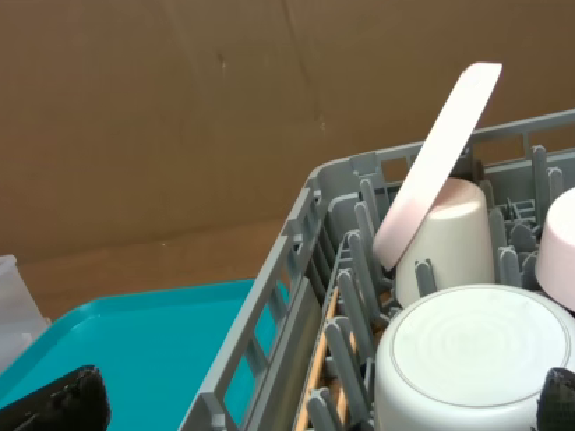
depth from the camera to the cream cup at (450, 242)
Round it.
About 29 centimeters.
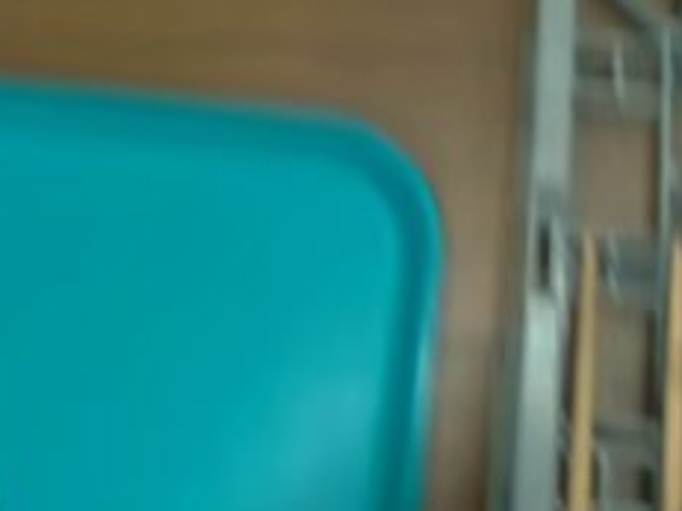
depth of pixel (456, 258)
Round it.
About 34 centimeters.
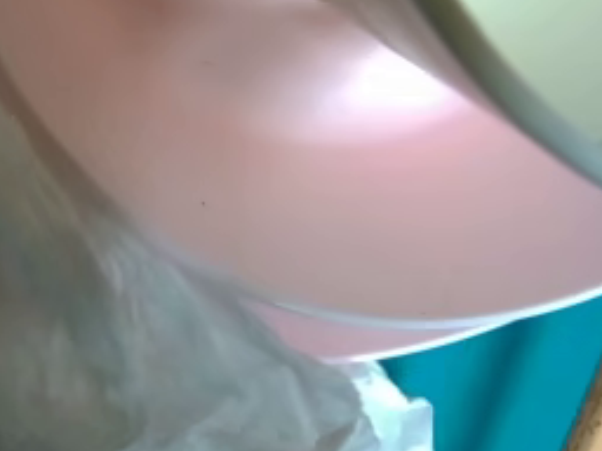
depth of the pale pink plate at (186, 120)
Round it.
About 12 centimeters.
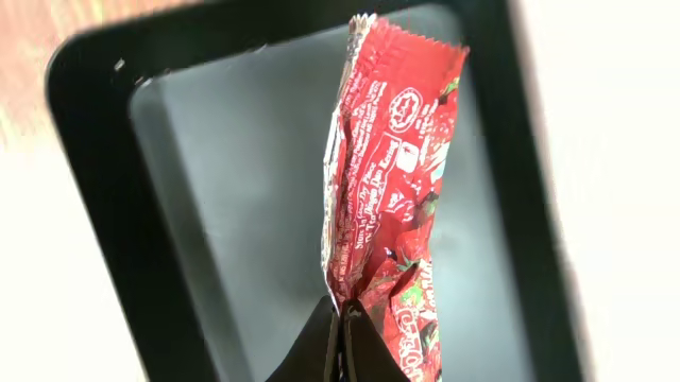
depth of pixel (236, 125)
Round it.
About 17 centimeters.
